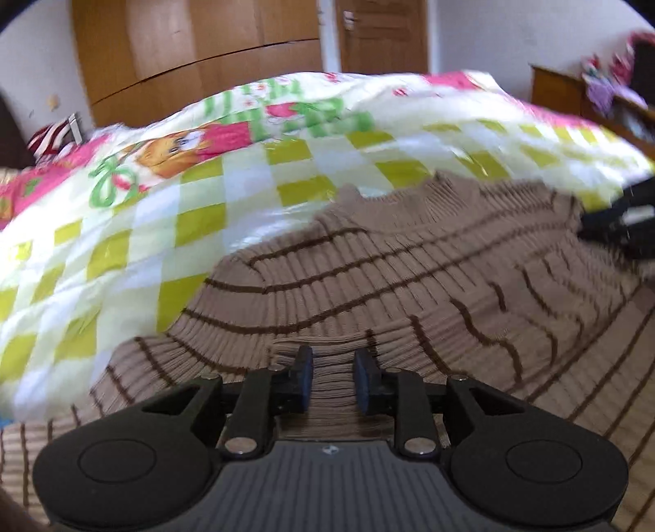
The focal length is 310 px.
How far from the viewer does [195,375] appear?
145 millimetres

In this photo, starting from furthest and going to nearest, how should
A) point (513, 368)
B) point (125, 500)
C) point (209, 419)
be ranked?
point (513, 368), point (209, 419), point (125, 500)

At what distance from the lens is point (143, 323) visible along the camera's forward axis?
7.38 inches

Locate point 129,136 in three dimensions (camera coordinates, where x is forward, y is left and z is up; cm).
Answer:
(65.9, 57.6, 42.4)

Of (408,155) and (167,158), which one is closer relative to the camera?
(408,155)

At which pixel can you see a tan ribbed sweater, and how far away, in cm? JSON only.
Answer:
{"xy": [409, 278], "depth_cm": 19.7}

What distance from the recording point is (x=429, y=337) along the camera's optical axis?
163 millimetres

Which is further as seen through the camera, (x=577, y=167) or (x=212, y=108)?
(x=212, y=108)

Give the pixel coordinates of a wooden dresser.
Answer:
(573, 90)

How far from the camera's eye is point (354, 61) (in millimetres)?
2123

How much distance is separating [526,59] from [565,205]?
2.082 m

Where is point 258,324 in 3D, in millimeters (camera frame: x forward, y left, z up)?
(173, 42, -24)

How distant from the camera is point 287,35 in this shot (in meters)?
1.482

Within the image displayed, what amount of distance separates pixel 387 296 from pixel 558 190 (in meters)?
0.274

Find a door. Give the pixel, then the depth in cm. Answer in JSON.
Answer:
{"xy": [385, 37], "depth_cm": 200.9}

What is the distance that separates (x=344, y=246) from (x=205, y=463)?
18.2 cm

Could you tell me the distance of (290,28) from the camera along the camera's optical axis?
1.450 metres

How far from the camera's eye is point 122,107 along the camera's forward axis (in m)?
1.420

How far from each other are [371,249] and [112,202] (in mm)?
389

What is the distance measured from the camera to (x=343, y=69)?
7.075 feet
